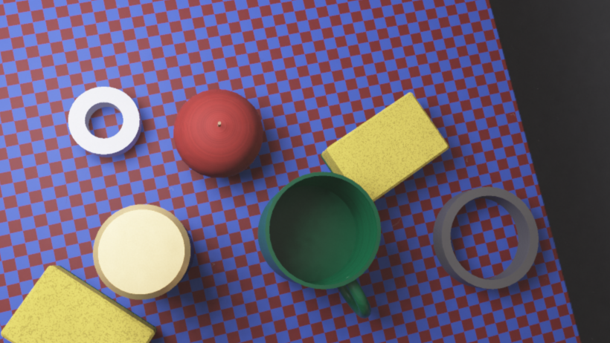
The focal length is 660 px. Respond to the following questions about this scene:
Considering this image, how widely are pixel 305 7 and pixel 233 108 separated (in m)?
0.148

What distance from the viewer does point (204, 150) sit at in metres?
0.529

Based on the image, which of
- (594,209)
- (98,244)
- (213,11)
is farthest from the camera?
(594,209)

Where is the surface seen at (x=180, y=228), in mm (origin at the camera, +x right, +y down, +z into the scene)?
(-87, 40, 463)

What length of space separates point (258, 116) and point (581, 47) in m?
0.507

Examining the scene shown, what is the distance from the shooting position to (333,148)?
57.1cm

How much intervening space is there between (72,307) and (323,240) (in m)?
0.217

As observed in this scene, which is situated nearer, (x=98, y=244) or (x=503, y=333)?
(x=98, y=244)

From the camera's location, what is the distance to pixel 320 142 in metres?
0.609

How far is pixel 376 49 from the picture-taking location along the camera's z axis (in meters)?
0.628

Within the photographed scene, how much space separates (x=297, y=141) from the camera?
1.988 ft

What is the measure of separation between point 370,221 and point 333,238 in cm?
6.3

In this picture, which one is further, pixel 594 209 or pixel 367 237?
pixel 594 209

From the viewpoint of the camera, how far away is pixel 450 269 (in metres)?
0.595

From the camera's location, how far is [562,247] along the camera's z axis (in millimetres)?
1001

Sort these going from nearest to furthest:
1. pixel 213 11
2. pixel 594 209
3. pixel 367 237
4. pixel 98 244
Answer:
pixel 98 244 < pixel 367 237 < pixel 213 11 < pixel 594 209

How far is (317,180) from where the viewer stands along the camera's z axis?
0.558 metres

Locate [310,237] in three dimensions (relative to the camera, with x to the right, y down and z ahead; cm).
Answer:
(0.5, 5.9, 59.2)

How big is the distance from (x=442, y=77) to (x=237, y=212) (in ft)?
0.770

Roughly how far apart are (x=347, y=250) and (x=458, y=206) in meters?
0.107

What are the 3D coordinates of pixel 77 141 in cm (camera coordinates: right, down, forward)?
(-19.2, -2.5, 56.0)

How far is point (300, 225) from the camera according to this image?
0.592m

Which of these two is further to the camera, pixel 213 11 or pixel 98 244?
pixel 213 11
